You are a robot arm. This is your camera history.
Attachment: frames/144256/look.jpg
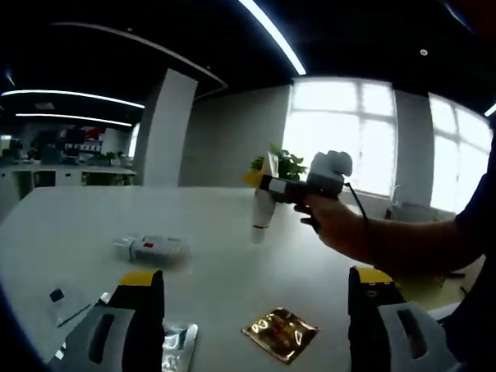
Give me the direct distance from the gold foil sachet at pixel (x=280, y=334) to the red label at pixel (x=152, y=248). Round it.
0.2 metres
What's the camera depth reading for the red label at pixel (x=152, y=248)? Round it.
0.2 metres
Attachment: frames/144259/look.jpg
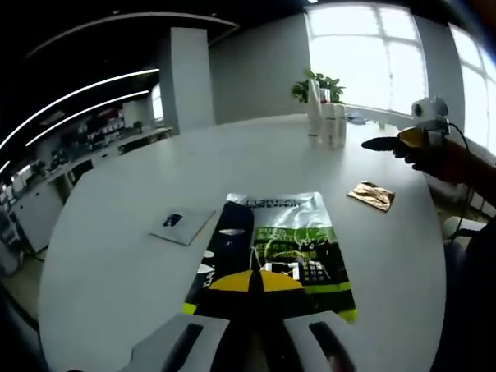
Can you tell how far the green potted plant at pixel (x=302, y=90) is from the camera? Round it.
1.0 metres
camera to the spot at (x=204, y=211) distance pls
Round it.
0.2 metres
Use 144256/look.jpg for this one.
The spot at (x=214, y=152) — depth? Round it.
3.1 metres
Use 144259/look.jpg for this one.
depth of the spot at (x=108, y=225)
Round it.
0.2 metres
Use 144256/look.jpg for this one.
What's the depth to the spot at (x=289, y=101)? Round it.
2.4 metres
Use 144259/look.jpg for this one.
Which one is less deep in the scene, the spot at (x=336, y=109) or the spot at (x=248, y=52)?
the spot at (x=336, y=109)
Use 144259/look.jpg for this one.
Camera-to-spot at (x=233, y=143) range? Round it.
0.5 metres
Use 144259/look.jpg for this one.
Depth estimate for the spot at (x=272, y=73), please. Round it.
2.4 metres
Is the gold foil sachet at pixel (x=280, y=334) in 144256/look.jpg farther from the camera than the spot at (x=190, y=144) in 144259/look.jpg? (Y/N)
N
